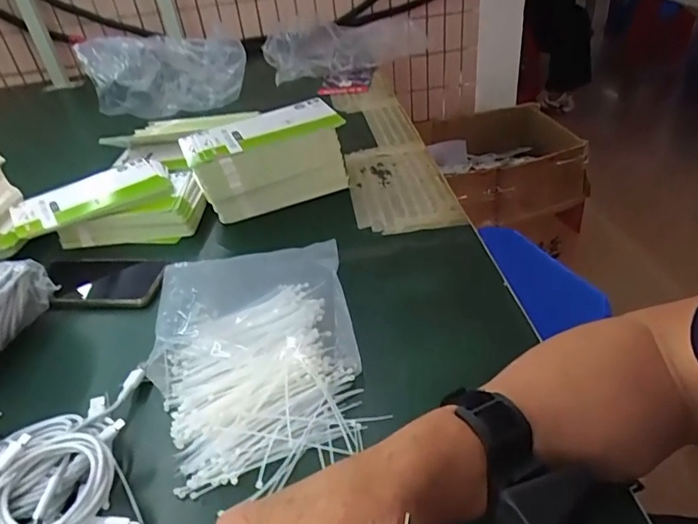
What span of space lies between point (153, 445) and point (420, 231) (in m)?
0.353

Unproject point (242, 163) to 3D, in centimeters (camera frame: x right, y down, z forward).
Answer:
(-12.2, -11.3, 58.0)

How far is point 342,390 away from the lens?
425 mm

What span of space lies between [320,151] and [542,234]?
897 mm

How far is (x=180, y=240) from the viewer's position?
639 millimetres

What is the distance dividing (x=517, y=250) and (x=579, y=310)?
5.23 inches

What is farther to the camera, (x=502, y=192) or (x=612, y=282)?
(x=612, y=282)

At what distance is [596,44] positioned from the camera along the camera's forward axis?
2.055m

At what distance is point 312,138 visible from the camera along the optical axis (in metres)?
0.593

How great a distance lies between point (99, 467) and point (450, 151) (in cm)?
124.1

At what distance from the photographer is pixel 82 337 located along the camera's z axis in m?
0.555

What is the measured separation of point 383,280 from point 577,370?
0.244 metres

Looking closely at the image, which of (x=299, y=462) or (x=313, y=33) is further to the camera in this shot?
(x=313, y=33)

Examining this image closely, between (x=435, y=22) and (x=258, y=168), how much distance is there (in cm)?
60.3

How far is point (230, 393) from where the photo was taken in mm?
417

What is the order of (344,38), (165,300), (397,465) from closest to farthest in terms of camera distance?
(397,465), (165,300), (344,38)

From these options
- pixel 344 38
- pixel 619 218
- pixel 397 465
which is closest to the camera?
pixel 397 465

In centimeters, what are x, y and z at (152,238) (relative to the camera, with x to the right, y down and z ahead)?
(-24.7, -2.9, 63.9)

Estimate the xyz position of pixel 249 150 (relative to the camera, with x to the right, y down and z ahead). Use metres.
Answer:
(-0.112, -0.125, 0.572)

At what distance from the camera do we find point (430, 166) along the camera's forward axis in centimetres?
69.0

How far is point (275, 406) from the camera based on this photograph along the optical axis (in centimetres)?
40.7

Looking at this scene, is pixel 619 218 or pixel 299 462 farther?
pixel 619 218

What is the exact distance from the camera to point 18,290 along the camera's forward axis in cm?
48.7
